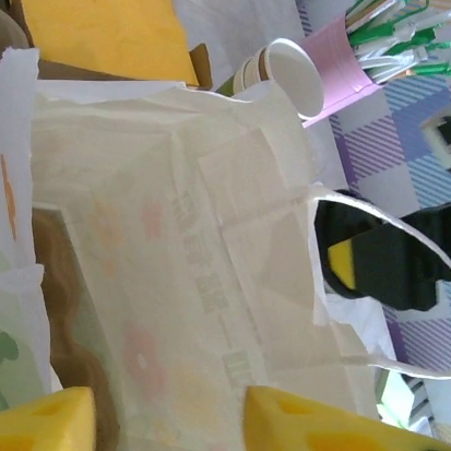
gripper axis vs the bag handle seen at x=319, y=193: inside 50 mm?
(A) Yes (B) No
B

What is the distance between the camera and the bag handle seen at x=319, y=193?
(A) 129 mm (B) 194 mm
B

